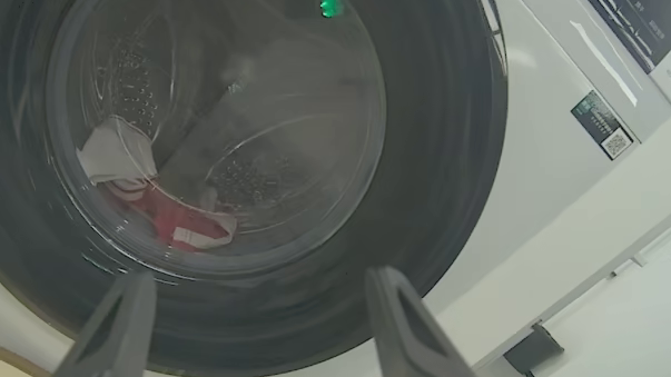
Q: Length of the straight line joining the point at column 525, row 354 and the point at column 284, row 78? Give it in cm.
A: It's about 316.3 centimetres.
Q: The point at column 297, row 178 — depth? Give it in cm.
A: 48.7 centimetres, roughly.
Q: Is it the point at column 525, row 354 or the point at column 507, row 238 that's closer to the camera?
A: I'd say the point at column 507, row 238.
Q: The point at column 216, row 361 — depth? Give it in cm.
A: Around 45.9 centimetres.
Q: Work out how far the point at column 284, row 78 is from the camera's viewpoint. Give it in cm.
A: Depth: 45.8 centimetres.
Q: Along the viewing direction, how far away is the point at column 184, row 307? Give it in cm.
A: Estimated at 45.8 centimetres.
